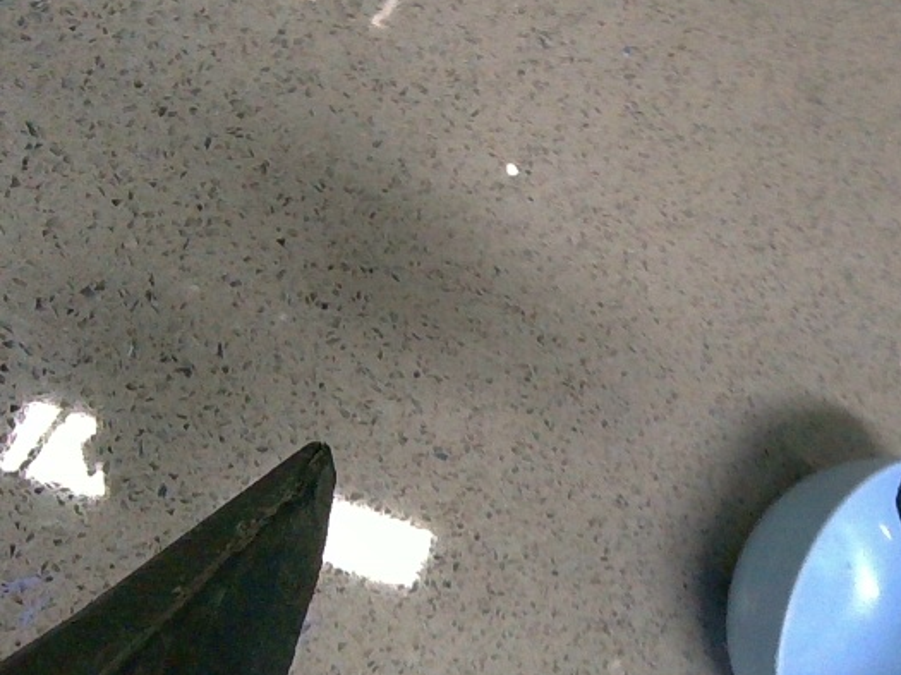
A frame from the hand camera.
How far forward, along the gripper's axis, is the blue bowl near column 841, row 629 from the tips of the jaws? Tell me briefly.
Approx. 0.116 m.
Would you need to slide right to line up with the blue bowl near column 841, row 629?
yep
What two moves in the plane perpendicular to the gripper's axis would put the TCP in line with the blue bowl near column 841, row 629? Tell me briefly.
Move 0.118 m right and 0.188 m down.
